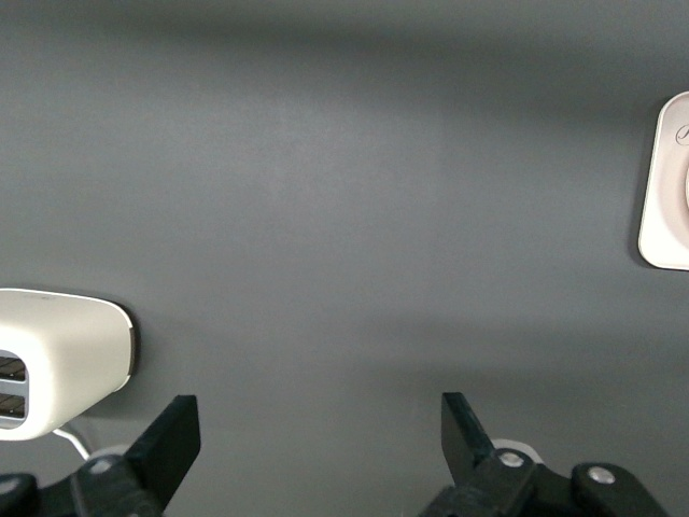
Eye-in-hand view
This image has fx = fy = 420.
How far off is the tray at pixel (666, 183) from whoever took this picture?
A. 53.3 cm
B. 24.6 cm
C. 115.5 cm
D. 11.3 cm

A

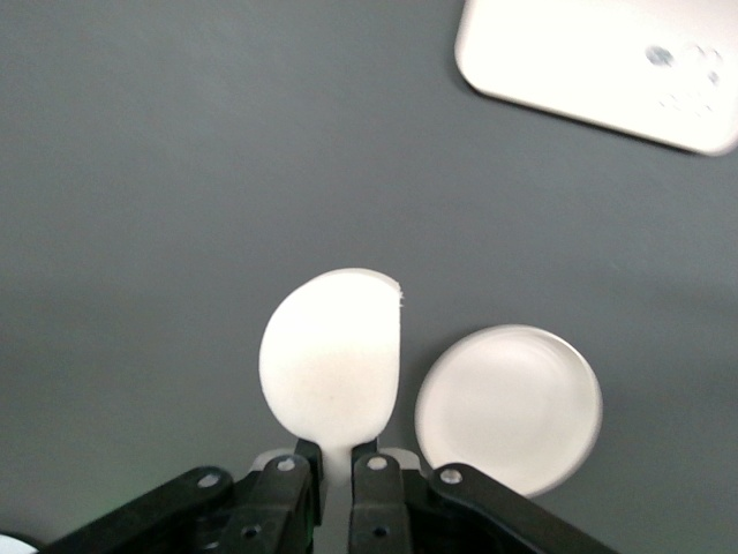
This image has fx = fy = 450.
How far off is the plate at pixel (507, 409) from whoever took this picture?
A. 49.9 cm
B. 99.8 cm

A

